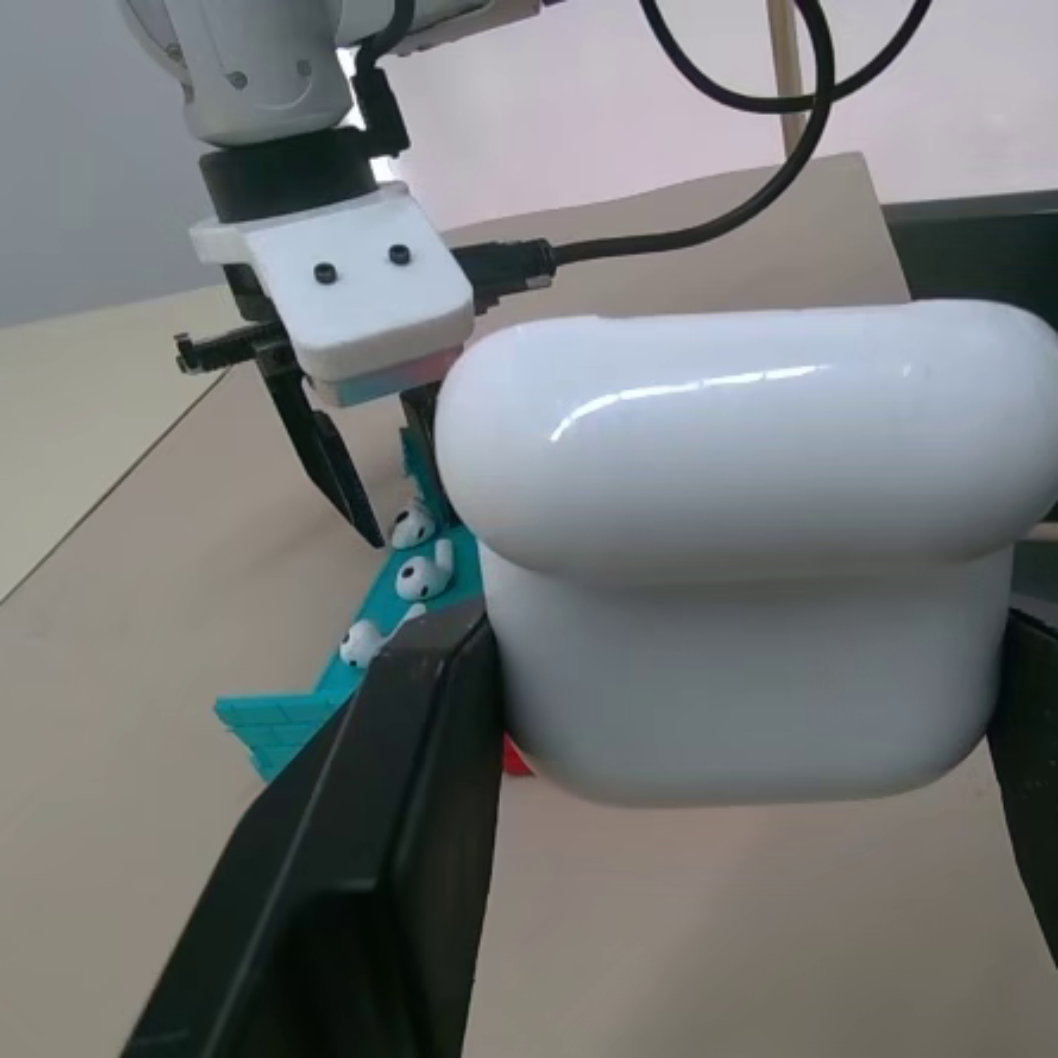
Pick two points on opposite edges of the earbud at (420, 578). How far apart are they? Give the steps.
Real span ≈ 2.2 cm
Edges: (398, 593), (452, 558)
Span in pixels = sqrt((452 - 398)^2 + (593 - 558)^2) = 64 px
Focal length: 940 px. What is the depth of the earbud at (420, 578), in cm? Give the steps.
Distance from the camera = focal length * real span / span in pixels = 940 * 2.2 / 64 = 32.3 cm
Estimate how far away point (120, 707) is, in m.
0.297
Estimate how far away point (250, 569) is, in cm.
35.0
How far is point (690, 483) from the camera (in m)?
0.069
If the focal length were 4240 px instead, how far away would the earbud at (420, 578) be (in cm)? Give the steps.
Distance from the camera = focal length * real span / span in pixels = 4240 * 2.2 / 64 = 145.8 cm
